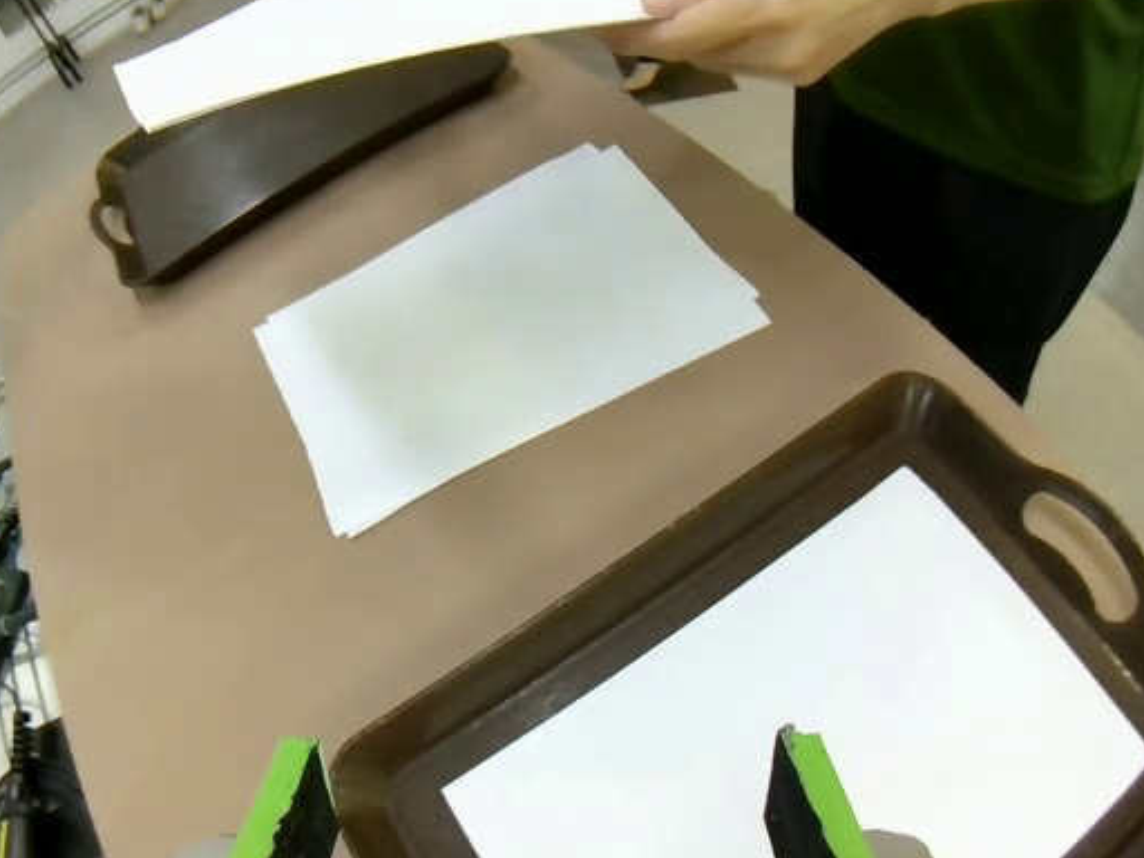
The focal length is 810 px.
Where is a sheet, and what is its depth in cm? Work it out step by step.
Pixel: (568, 289)
Opposite edges: (298, 427), (688, 227)
Size in the image = √((688 - 298)² + (427 - 227)²) = 438 px
True size ≈ 29.6 cm
Distance = focal length · true size / size in the image = 810 · 29.6 / 438 = 54.7 cm
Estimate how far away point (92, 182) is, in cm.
76.5
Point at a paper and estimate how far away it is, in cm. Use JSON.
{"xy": [885, 640], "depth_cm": 36.6}
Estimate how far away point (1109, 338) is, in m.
1.331
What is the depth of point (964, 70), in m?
0.477
